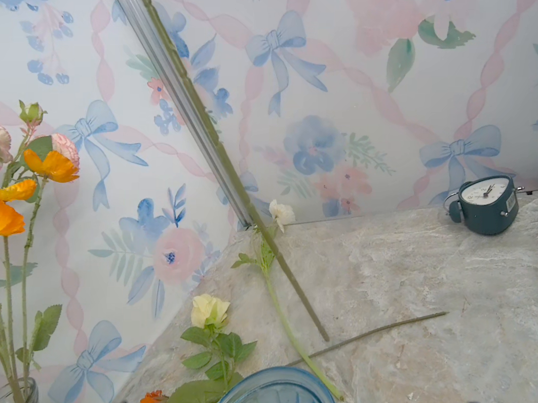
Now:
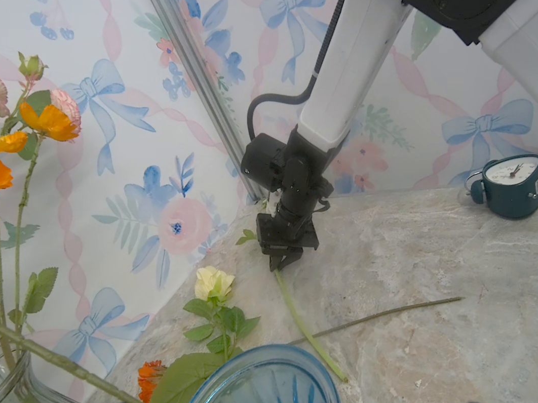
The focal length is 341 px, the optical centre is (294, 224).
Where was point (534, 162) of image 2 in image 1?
[504, 182]
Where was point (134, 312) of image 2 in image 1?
[131, 343]
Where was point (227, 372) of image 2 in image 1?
[235, 395]
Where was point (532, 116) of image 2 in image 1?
[500, 140]
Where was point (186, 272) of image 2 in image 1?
[181, 300]
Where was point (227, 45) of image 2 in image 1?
[215, 82]
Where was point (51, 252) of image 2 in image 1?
[50, 289]
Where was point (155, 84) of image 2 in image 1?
[147, 121]
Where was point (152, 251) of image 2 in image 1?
[147, 282]
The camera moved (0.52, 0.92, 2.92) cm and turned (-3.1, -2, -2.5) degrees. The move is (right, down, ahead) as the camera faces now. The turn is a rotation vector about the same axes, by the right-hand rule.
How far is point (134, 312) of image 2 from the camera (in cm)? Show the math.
Same point in image 1: (131, 343)
Lens distortion: small, but non-square pixels can throw off triangulation
Depth ≈ 68.3 cm
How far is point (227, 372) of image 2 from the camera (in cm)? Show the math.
Same point in image 1: (235, 395)
Lens distortion: small, but non-square pixels can throw off triangulation
Depth ≈ 21.5 cm
